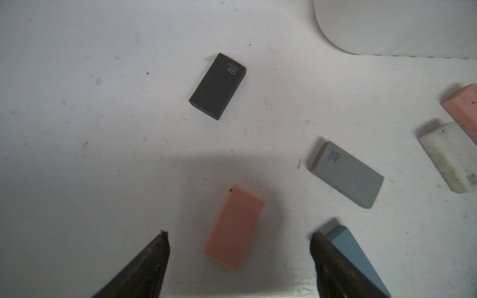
Please report the distance between the fingertips and the salmon eraser at (234, 227). [centimeters]
1.3 centimetres
